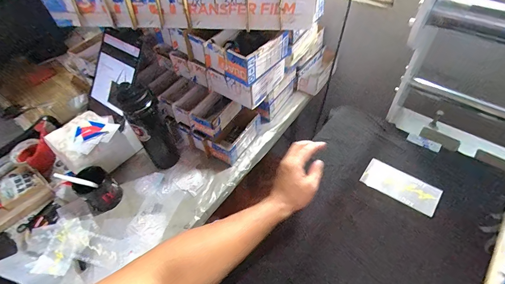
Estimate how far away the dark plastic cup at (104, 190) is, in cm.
71.1
